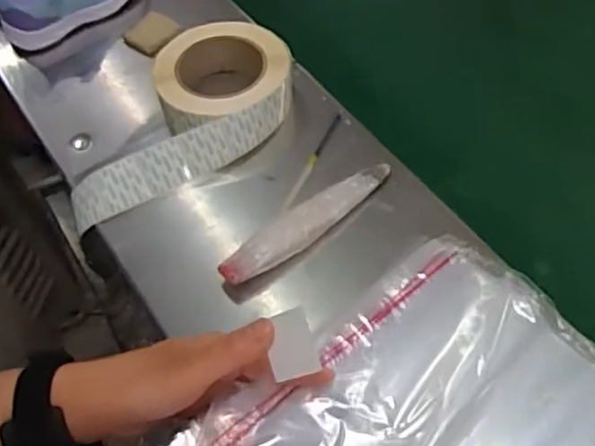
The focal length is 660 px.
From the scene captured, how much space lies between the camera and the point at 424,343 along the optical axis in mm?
442

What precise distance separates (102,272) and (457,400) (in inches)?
38.77

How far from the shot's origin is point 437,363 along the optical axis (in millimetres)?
433

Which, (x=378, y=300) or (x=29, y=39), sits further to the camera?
(x=29, y=39)

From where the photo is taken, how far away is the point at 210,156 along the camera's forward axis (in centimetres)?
55.3

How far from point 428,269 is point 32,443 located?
0.915 ft

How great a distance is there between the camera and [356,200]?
53.0 cm

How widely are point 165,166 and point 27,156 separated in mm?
1086

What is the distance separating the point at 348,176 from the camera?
545 mm

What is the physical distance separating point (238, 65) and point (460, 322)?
332 millimetres

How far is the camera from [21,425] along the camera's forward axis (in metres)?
0.367

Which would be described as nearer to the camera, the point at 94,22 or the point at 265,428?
the point at 265,428

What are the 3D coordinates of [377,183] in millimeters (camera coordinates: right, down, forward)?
(67, -33, 545)

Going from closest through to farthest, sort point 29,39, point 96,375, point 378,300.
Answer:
point 96,375 → point 378,300 → point 29,39

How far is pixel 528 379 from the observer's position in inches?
16.76

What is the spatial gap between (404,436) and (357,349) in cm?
6.4

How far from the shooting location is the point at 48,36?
662 mm

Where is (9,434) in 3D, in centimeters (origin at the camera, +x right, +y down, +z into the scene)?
(-16.0, 11.8, 36.6)

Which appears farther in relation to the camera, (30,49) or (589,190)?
(30,49)

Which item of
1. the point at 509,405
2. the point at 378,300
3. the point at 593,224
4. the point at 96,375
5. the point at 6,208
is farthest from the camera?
the point at 6,208

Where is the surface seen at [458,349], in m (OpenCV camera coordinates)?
(0.107, 0.084, 0.436)

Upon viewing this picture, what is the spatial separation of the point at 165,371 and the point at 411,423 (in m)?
0.160

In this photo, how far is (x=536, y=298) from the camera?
455 mm
